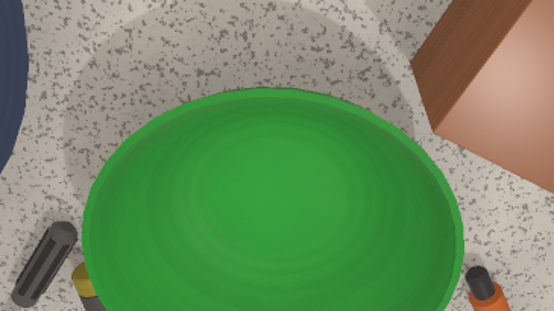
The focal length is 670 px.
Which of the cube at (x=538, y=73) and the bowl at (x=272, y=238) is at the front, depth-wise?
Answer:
Closer: the cube
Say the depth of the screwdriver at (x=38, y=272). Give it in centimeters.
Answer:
It's about 30.2 centimeters away.
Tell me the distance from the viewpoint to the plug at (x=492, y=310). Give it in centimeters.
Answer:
It's about 30.0 centimeters away.
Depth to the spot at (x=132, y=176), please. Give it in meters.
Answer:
The camera is 0.260 meters from the spot at (x=132, y=176).
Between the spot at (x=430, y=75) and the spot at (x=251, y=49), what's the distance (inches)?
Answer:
About 2.7 inches.
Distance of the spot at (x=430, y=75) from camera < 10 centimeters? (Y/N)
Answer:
N.
